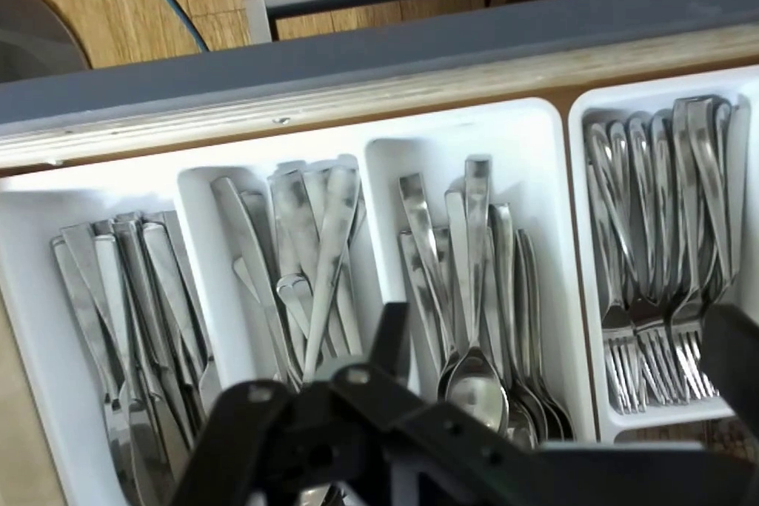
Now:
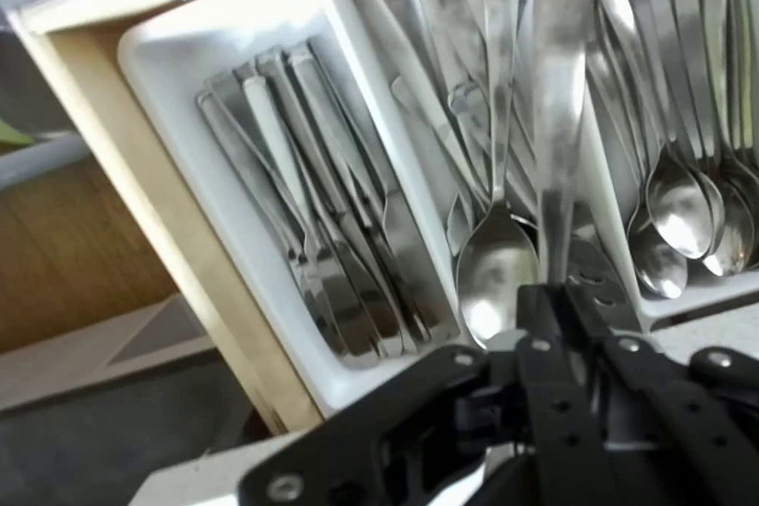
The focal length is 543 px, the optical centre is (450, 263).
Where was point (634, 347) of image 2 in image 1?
on the gripper
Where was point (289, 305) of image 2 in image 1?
[86, 452]
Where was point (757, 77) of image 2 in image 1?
[548, 317]
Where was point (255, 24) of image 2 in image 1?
[120, 192]
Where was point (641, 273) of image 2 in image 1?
hidden
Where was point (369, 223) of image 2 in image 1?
[189, 381]
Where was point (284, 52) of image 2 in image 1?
[143, 218]
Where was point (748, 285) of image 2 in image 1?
hidden
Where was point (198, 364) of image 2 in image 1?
hidden
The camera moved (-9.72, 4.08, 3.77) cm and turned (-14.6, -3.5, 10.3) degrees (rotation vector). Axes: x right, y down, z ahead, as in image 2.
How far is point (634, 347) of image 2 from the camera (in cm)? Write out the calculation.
In image 1: it moves with the camera, so can't triangulate
Estimated depth ≈ 12.7 cm
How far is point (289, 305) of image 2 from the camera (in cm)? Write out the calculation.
In image 1: (86, 452)
Lens distortion: small
Without the rotation = (86, 452) rotated by (14.6, 3.5, -10.3) degrees = (177, 356)
Shift in x = 177 - 289 = -112 px
Pixels from centre = 177 - 450 = -273 px
Depth = (focal length · move right - pixels from centre · move ahead) / shift = (543 · (-9.72) - (-273) · 3.77) / (-112) = (-5277.96 - (-1029.21)) / (-112) = -4248.75 / (-112) = 37.9 cm
